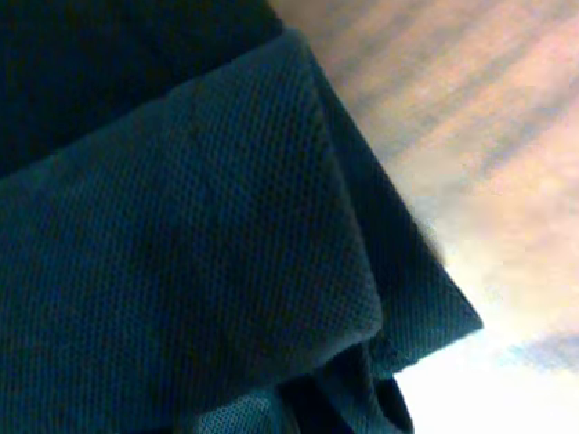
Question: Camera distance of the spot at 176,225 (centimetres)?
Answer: Around 6.9 centimetres.

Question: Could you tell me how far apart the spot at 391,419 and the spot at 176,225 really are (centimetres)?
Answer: Around 6.4 centimetres.

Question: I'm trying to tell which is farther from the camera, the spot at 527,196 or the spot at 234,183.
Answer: The spot at 527,196.

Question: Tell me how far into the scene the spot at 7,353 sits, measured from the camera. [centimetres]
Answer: Around 7.1 centimetres.

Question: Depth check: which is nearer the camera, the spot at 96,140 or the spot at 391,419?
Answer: The spot at 96,140.

